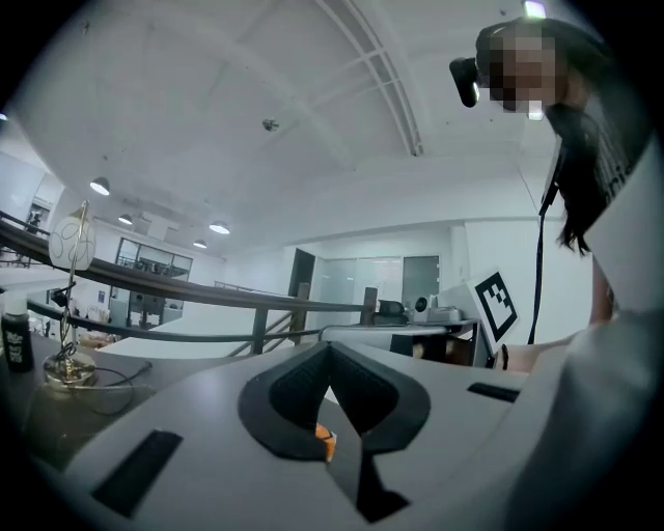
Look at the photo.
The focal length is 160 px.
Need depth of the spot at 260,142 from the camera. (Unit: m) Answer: From the viewpoint of this photo, the spot at 260,142 is 2.28 meters away.
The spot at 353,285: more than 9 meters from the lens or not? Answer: no
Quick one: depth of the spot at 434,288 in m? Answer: Looking through the camera, the spot at 434,288 is about 3.16 meters away.
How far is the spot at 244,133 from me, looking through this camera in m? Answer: The estimated depth of the spot at 244,133 from the camera is 2.05 meters.
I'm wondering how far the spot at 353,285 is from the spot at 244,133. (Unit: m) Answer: Taking depth into account, the spot at 244,133 and the spot at 353,285 are 4.27 meters apart.
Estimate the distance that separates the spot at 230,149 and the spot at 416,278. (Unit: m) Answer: The spot at 230,149 and the spot at 416,278 are 4.86 meters apart.
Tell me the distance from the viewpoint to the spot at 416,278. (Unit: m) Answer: Seen from the camera, the spot at 416,278 lies at a depth of 3.45 meters.
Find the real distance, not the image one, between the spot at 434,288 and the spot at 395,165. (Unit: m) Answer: Measured in 3D, the distance from the spot at 434,288 to the spot at 395,165 is 2.72 meters.
